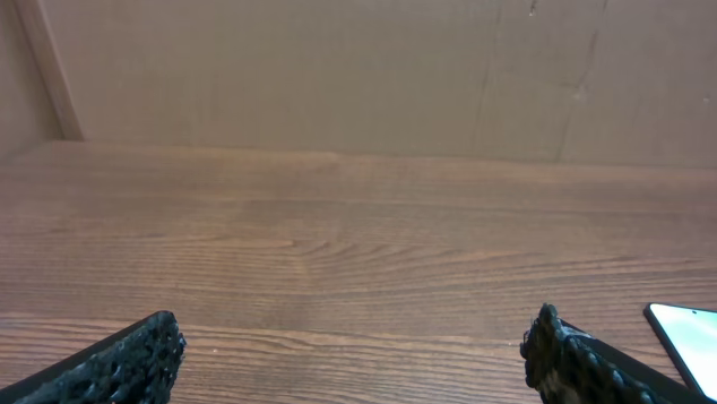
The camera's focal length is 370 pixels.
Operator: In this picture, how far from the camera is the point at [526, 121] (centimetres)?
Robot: ~59.0 centimetres
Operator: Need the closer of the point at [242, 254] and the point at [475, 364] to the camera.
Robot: the point at [475, 364]
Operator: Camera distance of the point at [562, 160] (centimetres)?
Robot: ~61.6 centimetres
